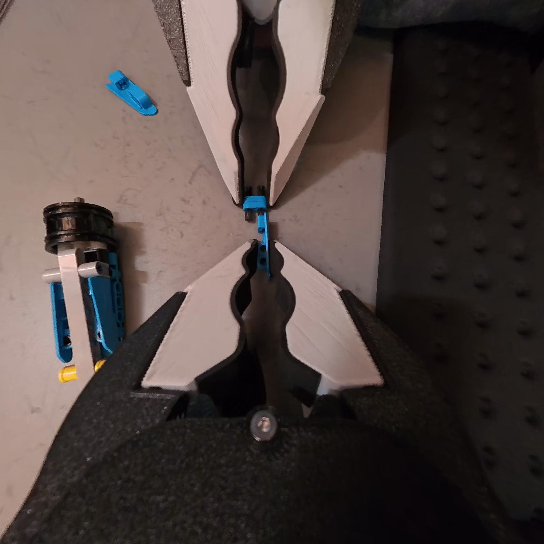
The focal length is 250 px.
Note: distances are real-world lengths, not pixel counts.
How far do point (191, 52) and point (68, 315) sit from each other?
0.136 metres

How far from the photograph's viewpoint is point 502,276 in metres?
0.143

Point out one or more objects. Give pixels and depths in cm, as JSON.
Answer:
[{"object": "connector", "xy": [253, 204], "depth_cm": 15.4}, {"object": "dark studded mat", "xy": [469, 258], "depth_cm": 14.4}, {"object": "table", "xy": [53, 147], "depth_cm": 15.6}]

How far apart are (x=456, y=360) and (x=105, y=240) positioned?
0.194 meters

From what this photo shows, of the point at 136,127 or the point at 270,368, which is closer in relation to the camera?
the point at 270,368

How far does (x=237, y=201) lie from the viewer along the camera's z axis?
0.499ft

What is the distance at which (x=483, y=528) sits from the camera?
0.041m

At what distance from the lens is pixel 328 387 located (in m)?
0.065

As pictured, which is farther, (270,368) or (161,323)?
(270,368)

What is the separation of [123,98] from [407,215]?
0.206m

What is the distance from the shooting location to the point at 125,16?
18.5 cm

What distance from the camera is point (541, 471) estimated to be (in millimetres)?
121

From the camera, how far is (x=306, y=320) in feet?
0.271

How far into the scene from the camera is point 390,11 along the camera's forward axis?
0.579ft

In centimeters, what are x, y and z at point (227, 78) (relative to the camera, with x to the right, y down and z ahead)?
(-2.1, -9.3, 11.5)

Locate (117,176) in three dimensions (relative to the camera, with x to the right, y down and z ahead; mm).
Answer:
(-100, -62, 156)

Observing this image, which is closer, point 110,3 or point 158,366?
point 158,366

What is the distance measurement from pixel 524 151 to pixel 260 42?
18.9cm
